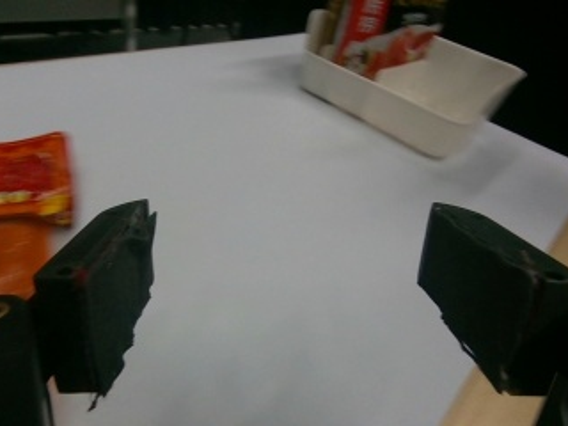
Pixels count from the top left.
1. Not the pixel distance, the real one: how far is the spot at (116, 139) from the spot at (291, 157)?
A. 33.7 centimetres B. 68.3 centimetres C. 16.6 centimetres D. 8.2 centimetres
C. 16.6 centimetres
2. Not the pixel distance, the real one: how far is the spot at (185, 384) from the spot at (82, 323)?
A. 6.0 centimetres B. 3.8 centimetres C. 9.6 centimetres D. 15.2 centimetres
D. 15.2 centimetres
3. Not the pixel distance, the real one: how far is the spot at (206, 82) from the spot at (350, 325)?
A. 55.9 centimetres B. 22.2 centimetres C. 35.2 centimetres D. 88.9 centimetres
C. 35.2 centimetres
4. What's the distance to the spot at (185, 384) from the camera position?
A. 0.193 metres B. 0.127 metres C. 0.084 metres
A. 0.193 metres
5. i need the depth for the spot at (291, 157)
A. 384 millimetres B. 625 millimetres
A. 384 millimetres
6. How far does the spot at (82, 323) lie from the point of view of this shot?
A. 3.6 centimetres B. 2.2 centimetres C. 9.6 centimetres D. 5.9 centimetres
D. 5.9 centimetres
